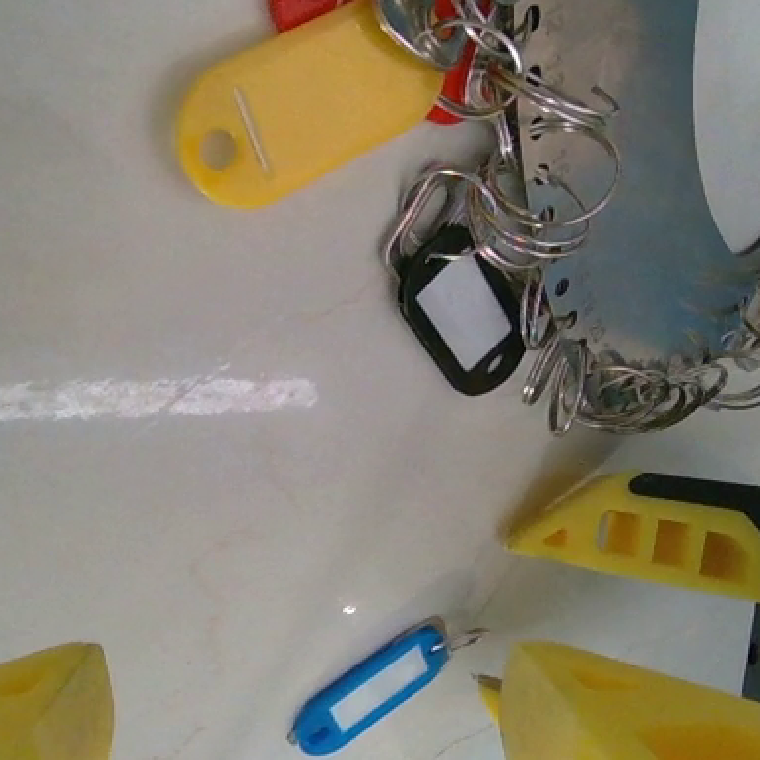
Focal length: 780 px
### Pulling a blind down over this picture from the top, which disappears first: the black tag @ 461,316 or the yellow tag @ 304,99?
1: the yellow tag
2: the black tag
1

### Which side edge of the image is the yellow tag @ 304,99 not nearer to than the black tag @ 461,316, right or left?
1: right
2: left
1

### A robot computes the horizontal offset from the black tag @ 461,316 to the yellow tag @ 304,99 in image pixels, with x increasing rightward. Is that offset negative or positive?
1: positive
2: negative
2

